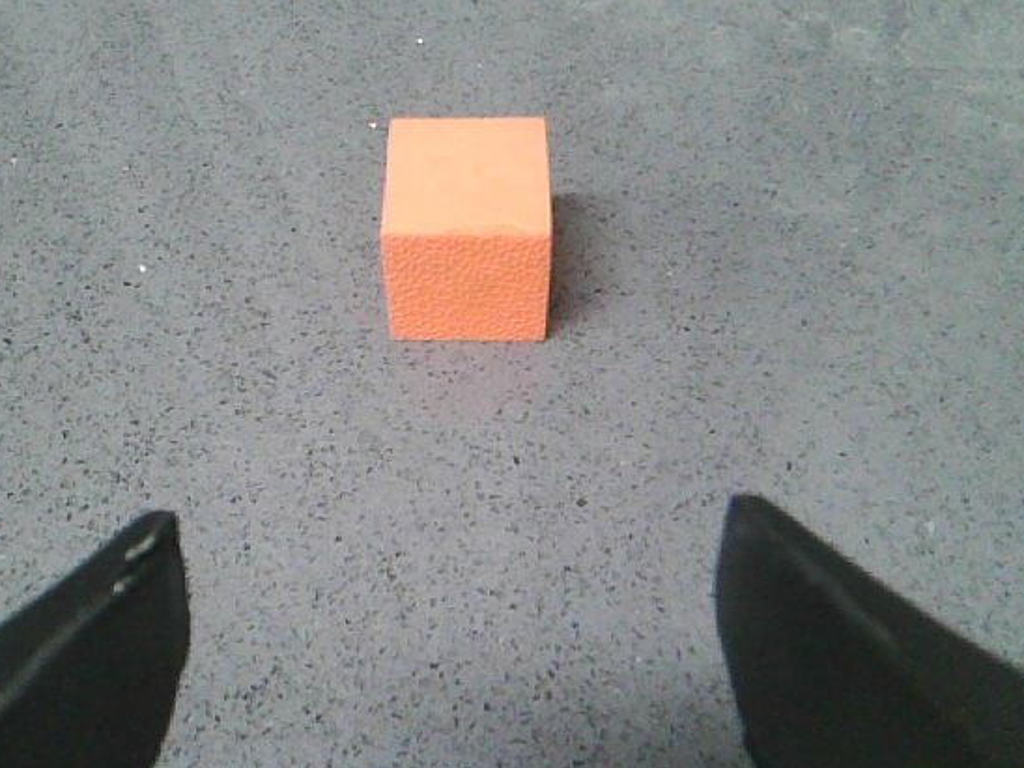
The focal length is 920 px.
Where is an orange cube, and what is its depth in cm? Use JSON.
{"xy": [468, 221], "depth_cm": 31.4}
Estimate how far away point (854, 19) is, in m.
0.48
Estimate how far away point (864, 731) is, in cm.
8.1
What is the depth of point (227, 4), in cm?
50.4
